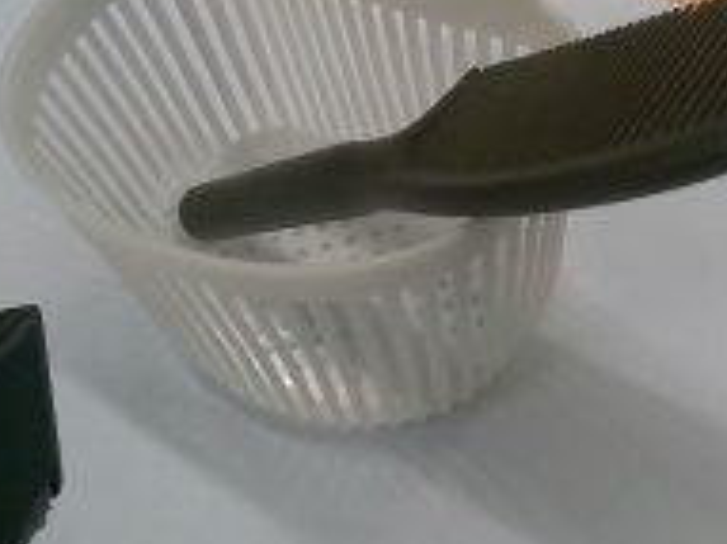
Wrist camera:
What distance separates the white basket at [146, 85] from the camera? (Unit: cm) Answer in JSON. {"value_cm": 24.8}
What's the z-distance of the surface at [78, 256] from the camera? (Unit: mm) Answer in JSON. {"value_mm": 289}
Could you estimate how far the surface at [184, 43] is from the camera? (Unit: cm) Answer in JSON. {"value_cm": 25.1}
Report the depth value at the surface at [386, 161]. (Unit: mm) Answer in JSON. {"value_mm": 181}
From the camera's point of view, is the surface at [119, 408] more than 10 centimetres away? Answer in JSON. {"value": true}
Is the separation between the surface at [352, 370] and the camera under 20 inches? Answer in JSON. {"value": true}
